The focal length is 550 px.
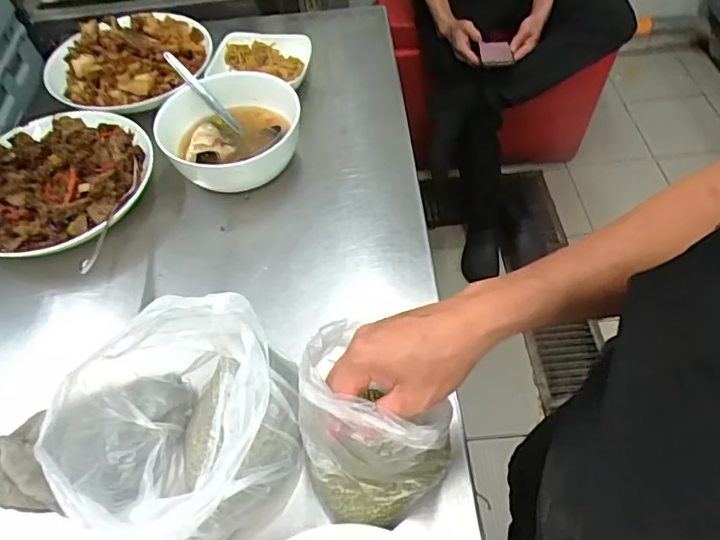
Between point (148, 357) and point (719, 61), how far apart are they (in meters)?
2.531

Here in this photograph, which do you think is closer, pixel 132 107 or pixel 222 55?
pixel 132 107

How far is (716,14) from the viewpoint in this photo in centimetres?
214.1

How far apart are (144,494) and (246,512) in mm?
99

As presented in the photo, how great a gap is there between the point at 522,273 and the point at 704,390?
0.190 m

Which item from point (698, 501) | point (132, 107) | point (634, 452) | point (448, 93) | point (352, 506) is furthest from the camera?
point (448, 93)

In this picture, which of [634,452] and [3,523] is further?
[3,523]

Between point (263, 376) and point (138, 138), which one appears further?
point (138, 138)

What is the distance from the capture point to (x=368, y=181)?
0.722 m

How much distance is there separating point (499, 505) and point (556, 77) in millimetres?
1016

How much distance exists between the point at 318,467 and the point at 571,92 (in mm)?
1545

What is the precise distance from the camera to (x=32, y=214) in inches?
25.35

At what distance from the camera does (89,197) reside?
2.140 ft

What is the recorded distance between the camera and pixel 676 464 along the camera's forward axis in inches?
9.26

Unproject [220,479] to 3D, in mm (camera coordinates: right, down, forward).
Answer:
(-109, 165, 429)

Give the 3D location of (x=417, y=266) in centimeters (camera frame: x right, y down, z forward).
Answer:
(6.9, -0.5, 64.9)

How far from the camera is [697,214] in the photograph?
1.213ft

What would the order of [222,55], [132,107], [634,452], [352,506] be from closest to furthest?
[634,452], [352,506], [132,107], [222,55]

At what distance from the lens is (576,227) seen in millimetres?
1921

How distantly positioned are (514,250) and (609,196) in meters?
0.545

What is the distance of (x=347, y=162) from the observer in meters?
0.745

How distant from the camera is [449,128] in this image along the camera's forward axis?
4.153 feet

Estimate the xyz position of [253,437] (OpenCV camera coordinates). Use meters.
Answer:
(-0.090, 0.141, 0.460)
